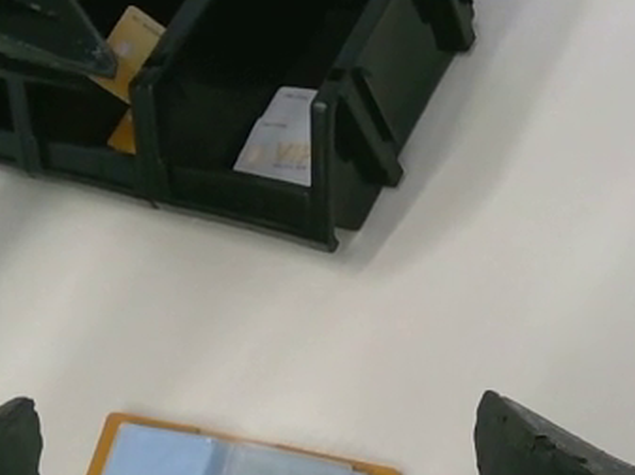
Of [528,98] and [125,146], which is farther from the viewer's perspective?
[125,146]

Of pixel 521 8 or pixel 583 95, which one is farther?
pixel 521 8

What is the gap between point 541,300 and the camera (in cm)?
31.0

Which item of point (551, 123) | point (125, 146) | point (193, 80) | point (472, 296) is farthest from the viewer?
point (125, 146)

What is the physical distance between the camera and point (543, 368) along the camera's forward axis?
0.962 ft

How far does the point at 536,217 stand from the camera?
1.101ft

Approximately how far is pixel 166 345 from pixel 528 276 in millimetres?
186

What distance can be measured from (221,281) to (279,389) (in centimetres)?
8.0

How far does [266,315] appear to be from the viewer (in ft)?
1.20

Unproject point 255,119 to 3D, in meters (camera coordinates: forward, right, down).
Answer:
(0.445, -0.037, -0.069)

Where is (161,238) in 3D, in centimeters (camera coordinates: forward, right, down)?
(43.4, -9.2, 0.1)

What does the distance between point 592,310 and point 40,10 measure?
0.29 meters

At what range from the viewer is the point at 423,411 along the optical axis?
0.994ft

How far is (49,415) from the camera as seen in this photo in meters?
0.39

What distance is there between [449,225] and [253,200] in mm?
94

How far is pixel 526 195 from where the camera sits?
0.34 metres

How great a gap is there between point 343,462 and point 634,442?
0.11m

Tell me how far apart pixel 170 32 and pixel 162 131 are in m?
0.05

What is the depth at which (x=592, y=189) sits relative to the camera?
332mm

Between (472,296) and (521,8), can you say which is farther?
(521,8)

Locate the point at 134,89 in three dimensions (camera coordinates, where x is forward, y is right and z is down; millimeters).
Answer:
(385, -94, -76)

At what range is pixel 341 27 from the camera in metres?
0.45

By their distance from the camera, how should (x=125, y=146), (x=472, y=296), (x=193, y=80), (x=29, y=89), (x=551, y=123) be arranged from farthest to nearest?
(x=125, y=146), (x=29, y=89), (x=193, y=80), (x=551, y=123), (x=472, y=296)
